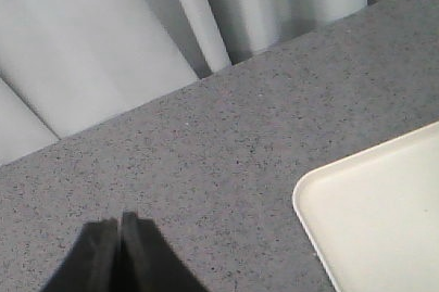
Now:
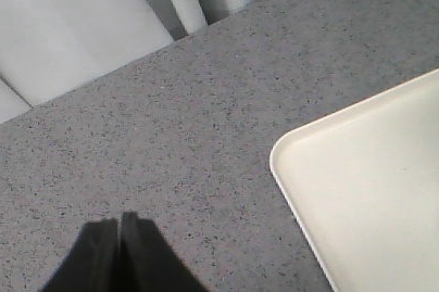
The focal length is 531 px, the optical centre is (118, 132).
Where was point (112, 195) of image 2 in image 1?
hidden
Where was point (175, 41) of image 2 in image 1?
[200, 80]
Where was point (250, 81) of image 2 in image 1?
[273, 120]
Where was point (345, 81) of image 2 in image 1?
[366, 123]
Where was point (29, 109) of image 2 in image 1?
[57, 140]
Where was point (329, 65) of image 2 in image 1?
[351, 107]
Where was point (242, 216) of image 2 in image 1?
[265, 252]
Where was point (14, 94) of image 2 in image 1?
[44, 126]
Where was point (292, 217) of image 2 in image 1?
[315, 255]
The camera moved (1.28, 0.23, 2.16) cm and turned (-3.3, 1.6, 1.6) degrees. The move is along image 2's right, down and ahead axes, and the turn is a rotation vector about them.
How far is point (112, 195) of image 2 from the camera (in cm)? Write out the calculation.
In image 1: hidden, so can't triangulate
Depth ≈ 54.6 cm
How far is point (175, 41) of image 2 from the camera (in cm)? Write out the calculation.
In image 1: (200, 80)
Lens distortion: small
Corrected for the turn = (200, 80) rotated by (3.3, -1.6, -1.6) degrees = (184, 47)
Shift in x = 184 − 175 = 9 px, too small to triangulate
Depth ≈ 63.0 cm
